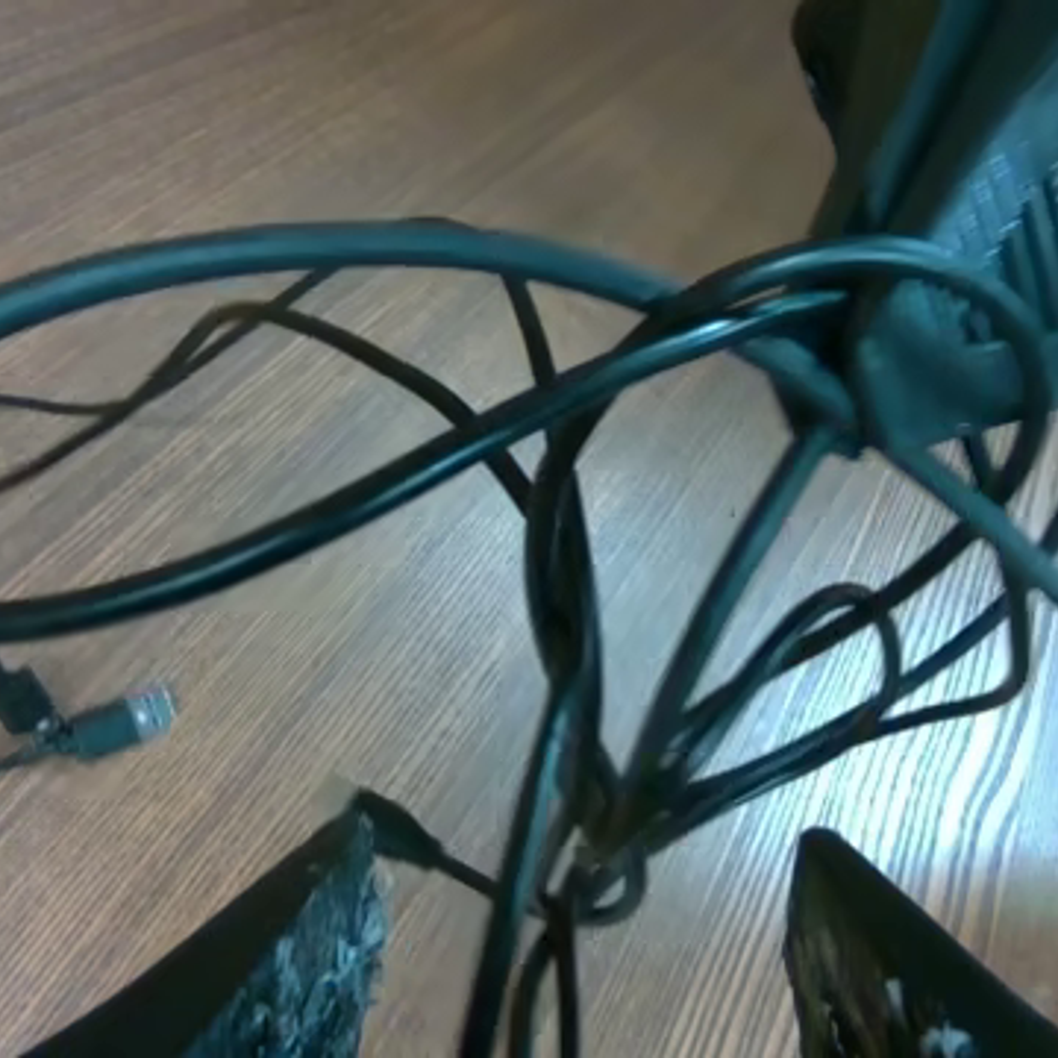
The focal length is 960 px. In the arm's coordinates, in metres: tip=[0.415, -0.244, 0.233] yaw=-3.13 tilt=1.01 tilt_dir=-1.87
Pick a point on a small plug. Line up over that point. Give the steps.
Small plug: pixel (119, 724)
Going straight down, the gripper lands at: (235, 967)
Gap right in the picture ≈ -0.048 m
Gap up in the picture ≈ 0.070 m
Picture right, in the arm's axes = (cos(yaw), sin(yaw)) = (cos(-3.13), sin(-3.13)) = (-1.000, -0.012)
Picture up, in the arm's axes = (-sin(yaw), cos(yaw)) = (0.012, -1.000)
Move = gap right × picture right + gap up × picture up = -0.048 × (-1.000, -0.012) + 0.070 × (0.012, -1.000) = (0.049, -0.069) m
New position = tip + move = (0.415, -0.244) + (0.049, -0.069) = (0.464, -0.313) m
Length of the move = √(0.049² + (-0.069)²) = 0.085 m
Already lined up (within 0.02 m)? 0.085 ≥ 0.02, so no
